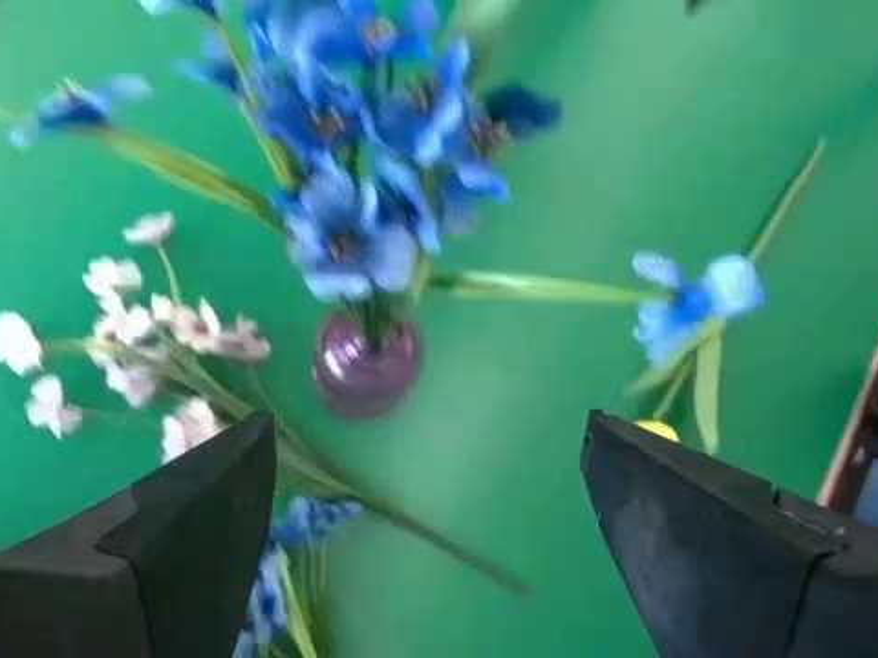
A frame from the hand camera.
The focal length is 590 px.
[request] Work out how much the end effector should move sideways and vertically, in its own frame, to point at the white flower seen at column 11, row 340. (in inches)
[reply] 9.3 to the left, 2.8 down
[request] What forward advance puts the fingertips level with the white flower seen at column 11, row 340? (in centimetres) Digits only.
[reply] 23.9
